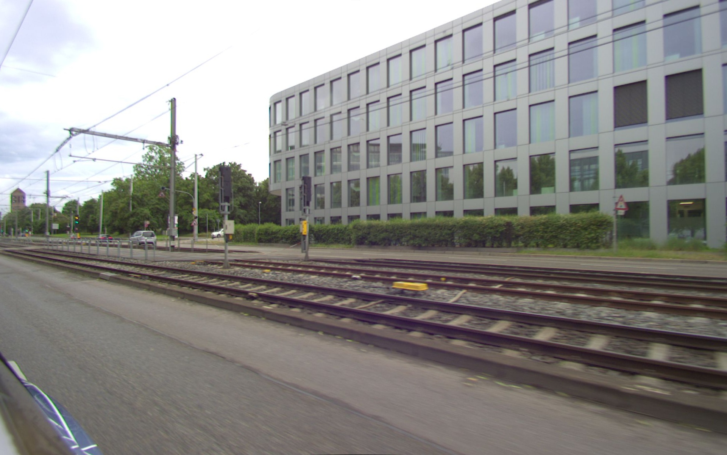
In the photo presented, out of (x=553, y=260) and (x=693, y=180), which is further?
(x=693, y=180)

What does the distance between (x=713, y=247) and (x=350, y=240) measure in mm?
22244

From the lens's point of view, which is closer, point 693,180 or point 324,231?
point 693,180

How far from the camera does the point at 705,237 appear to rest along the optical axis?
19.9 metres

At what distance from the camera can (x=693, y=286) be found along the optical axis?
8.71 meters

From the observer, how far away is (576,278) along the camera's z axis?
1030 centimetres

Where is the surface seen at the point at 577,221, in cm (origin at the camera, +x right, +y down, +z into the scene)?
(1133, -24, 1953)

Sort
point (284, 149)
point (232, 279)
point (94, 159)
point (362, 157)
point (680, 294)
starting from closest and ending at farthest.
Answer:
point (680, 294) < point (232, 279) < point (94, 159) < point (362, 157) < point (284, 149)

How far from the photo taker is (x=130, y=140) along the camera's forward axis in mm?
24663

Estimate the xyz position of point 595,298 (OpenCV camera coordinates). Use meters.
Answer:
(4.36, 1.28, 6.95)

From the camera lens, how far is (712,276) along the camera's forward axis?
10139 mm

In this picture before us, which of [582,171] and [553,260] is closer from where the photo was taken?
[553,260]

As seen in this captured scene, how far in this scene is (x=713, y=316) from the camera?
5.85 meters

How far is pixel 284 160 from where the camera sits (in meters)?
44.9

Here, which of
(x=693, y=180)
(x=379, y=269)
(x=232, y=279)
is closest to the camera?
(x=232, y=279)

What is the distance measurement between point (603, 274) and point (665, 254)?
8146 millimetres

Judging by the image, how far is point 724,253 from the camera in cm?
1652

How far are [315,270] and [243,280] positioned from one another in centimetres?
357

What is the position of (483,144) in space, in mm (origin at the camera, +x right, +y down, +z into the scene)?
(9570, -6027, 28695)

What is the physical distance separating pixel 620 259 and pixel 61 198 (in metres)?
74.6

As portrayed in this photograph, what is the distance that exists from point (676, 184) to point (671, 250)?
7.16 metres

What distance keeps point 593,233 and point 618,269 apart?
6.83 m

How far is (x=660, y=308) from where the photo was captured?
626cm
